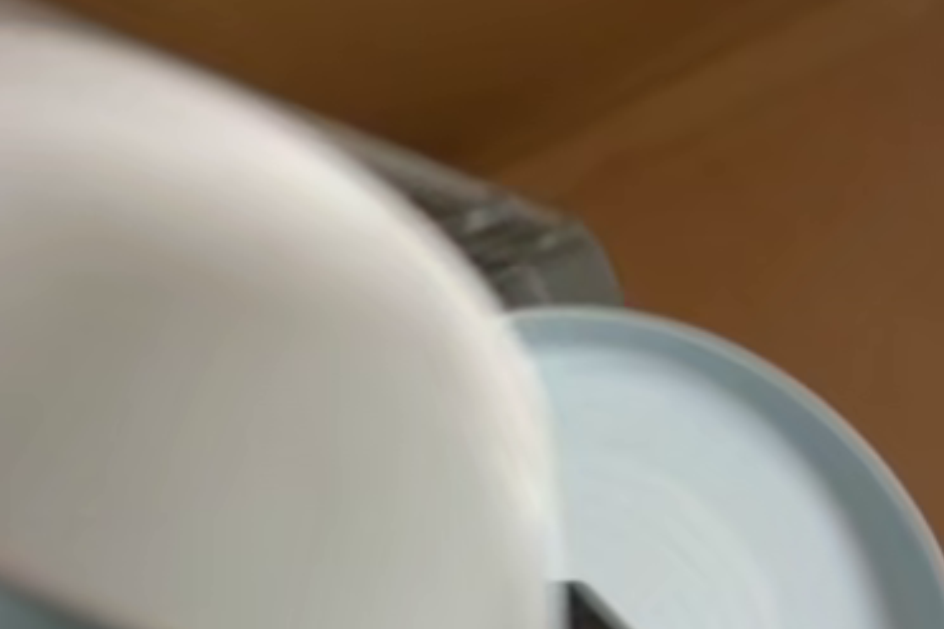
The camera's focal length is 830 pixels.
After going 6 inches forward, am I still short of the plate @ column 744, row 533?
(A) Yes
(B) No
B

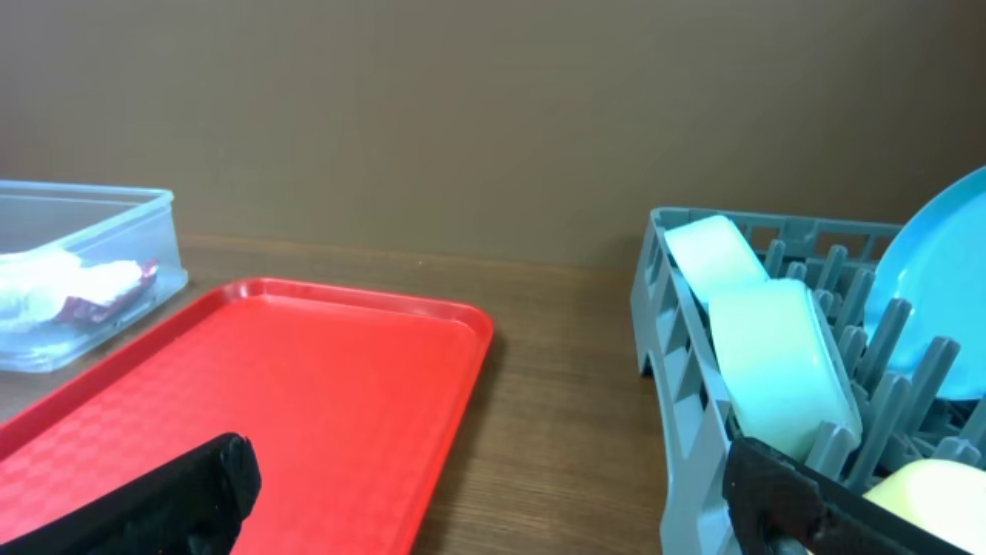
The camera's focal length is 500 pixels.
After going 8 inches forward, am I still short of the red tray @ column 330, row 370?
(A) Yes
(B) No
A

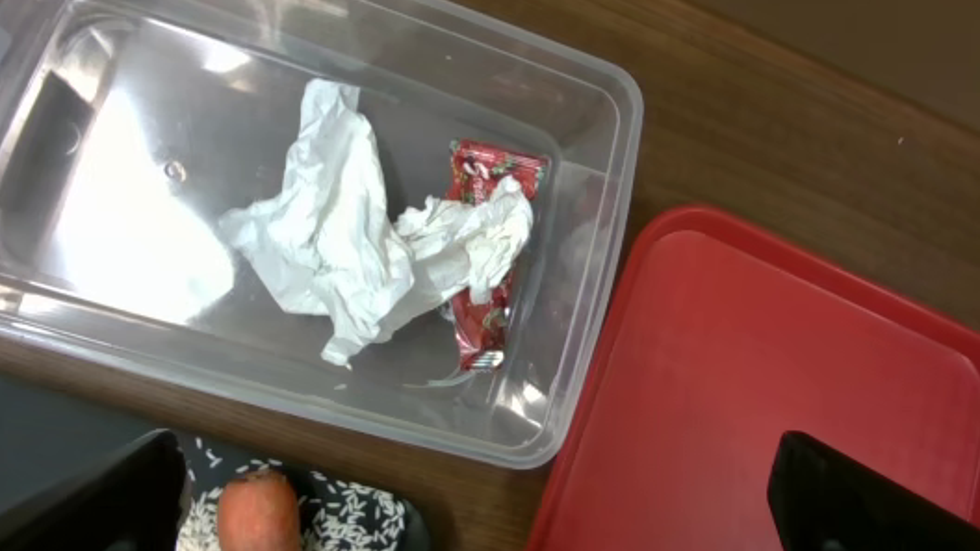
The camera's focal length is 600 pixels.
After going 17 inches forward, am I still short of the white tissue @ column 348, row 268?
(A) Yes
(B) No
B

